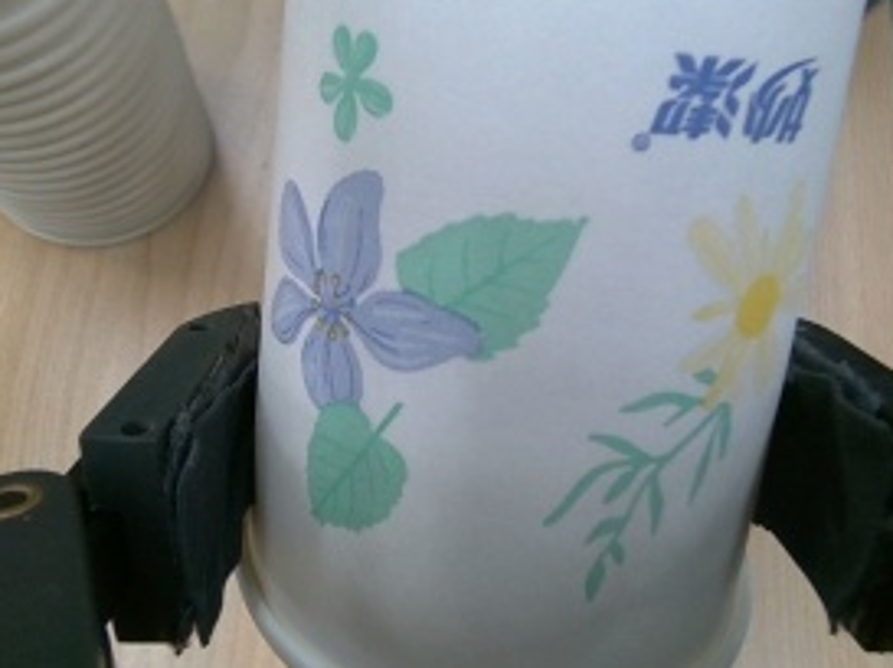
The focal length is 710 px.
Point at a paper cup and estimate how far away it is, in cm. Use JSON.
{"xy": [557, 112], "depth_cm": 5.8}
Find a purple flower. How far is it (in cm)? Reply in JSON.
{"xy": [413, 335], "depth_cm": 6.6}
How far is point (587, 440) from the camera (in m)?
0.067
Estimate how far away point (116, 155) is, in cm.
18.6
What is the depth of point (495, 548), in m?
0.071
